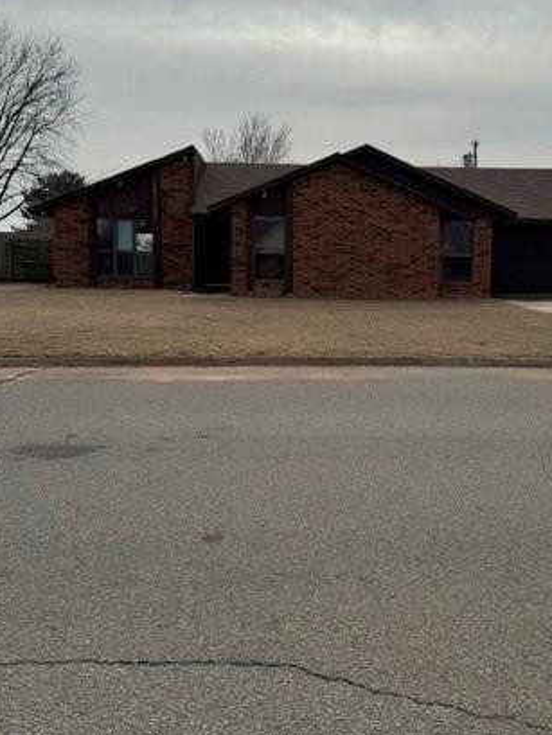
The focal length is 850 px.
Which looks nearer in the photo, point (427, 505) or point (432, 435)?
point (427, 505)

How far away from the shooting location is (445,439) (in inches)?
277

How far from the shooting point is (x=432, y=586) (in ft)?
12.9

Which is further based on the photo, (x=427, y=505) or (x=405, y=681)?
(x=427, y=505)

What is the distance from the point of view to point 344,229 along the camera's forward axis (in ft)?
78.3

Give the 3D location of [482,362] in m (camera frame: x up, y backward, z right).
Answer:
(0.08, -11.73, 2.88)

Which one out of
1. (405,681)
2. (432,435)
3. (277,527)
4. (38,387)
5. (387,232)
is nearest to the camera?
(405,681)

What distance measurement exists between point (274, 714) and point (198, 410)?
18.4ft

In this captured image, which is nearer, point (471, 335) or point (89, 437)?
point (89, 437)

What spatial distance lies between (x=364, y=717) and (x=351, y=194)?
2177cm

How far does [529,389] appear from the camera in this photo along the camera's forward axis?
978 cm

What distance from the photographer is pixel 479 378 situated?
10606 mm

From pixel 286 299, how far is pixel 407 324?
7.42m

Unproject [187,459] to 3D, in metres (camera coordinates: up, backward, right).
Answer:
(-0.67, -6.41, -0.64)

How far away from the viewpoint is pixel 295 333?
1423cm

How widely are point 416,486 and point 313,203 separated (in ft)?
62.6

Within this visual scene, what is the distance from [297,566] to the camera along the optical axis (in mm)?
4194

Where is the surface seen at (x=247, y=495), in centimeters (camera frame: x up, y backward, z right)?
(-80, -541, -18)

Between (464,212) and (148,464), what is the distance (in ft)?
64.5

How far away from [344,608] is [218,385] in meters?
6.47

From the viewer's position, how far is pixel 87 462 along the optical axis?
6352 mm

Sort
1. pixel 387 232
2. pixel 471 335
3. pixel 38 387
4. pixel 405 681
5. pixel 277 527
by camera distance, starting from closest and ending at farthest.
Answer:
pixel 405 681 → pixel 277 527 → pixel 38 387 → pixel 471 335 → pixel 387 232

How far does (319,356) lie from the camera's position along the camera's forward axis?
1177 centimetres
